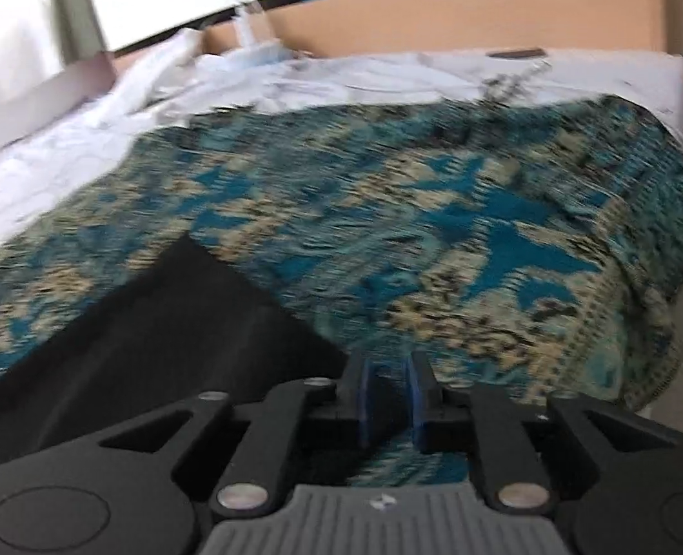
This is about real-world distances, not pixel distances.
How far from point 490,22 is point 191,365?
602mm

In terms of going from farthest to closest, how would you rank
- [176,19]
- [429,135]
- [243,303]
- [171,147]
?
[176,19]
[171,147]
[429,135]
[243,303]

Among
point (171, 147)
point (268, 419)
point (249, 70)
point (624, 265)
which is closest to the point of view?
point (268, 419)

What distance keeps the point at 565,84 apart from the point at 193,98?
1.870 feet

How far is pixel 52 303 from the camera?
340 millimetres

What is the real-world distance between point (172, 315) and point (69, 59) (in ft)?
5.18

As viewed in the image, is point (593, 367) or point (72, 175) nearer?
point (593, 367)

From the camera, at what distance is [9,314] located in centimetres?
35.3

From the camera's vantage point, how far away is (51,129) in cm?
119.4

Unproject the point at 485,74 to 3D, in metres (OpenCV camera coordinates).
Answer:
(0.163, -0.233, 0.499)

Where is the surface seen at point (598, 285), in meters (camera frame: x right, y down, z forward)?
(0.119, 0.005, 0.201)

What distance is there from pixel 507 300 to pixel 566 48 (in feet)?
1.65

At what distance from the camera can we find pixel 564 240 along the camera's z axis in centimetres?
22.8

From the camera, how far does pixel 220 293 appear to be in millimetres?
269

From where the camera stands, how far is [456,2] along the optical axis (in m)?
0.60

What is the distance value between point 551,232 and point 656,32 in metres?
0.44

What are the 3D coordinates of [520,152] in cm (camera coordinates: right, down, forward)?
(12.3, -8.6, 30.8)

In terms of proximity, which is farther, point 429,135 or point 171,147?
point 171,147

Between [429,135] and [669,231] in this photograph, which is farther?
[429,135]

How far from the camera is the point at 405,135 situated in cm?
37.2

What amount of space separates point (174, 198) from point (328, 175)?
0.15m

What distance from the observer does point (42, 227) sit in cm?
49.8

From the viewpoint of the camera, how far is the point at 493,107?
0.34 m
